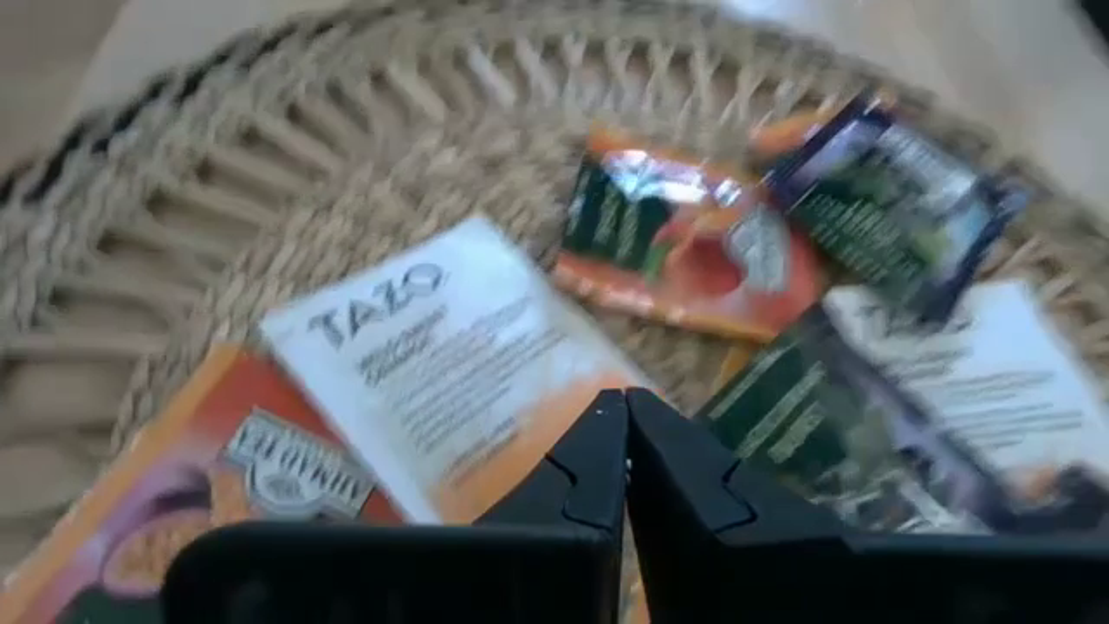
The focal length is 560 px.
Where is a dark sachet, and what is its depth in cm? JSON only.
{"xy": [903, 210], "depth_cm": 17.5}
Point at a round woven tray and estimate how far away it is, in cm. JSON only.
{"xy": [371, 122], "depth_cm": 17.9}
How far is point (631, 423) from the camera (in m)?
0.088
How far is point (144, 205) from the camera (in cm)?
15.4
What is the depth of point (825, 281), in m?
0.161
